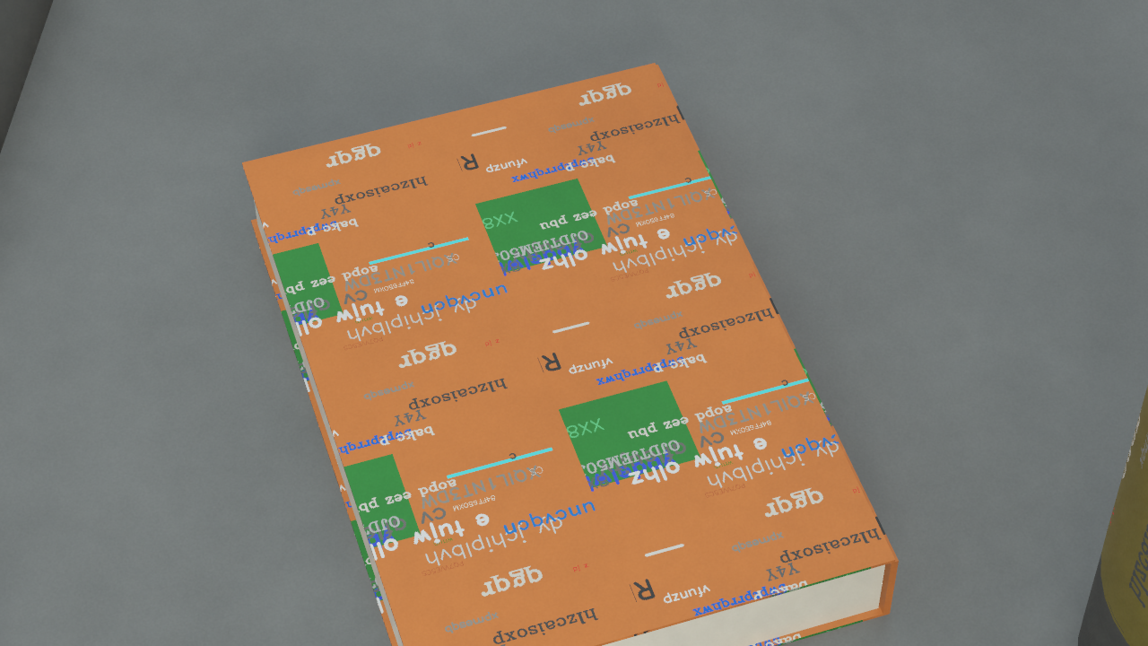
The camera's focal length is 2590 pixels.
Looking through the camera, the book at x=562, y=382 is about 0.69 m away.
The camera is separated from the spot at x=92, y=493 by 0.70 m.
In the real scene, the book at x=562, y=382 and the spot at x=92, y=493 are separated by 0.13 m, point to point.
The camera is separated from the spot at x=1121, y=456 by 0.71 m.
